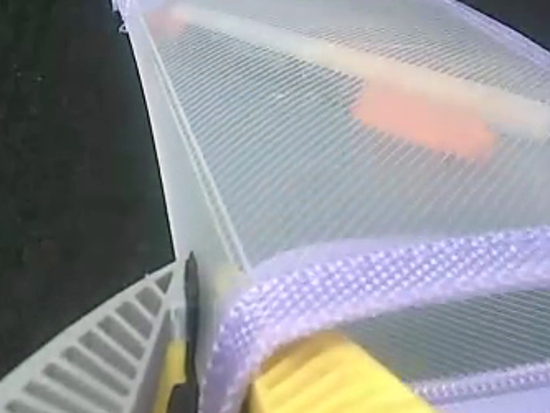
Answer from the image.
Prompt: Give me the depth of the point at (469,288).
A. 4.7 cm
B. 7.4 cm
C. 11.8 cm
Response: C

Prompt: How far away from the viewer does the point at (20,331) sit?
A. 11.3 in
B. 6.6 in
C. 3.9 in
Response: A

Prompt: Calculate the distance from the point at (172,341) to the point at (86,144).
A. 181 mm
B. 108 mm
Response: A

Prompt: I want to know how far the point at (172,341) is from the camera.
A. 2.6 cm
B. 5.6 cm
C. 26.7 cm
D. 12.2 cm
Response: D

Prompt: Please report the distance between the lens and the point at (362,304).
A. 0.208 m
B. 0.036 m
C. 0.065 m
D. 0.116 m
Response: D

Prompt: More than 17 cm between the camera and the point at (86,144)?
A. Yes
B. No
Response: A

